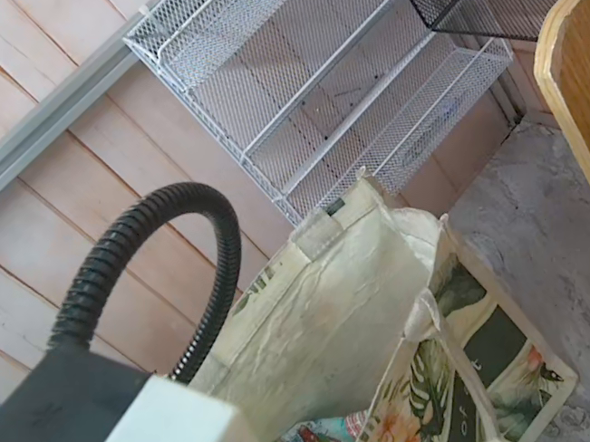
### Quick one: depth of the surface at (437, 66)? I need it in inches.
28.3 inches from the camera.

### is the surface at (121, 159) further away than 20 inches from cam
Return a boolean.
true

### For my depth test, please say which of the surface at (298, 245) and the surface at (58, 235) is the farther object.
the surface at (58, 235)

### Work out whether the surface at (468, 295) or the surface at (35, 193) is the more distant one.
I think the surface at (35, 193).

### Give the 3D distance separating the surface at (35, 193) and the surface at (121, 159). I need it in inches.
Just about 3.5 inches.

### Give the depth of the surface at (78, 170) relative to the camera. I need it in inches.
27.2 inches, roughly.

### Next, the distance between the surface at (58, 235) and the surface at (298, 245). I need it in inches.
I'd say 11.8 inches.

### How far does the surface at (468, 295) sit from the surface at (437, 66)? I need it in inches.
Somewhere around 13.3 inches.

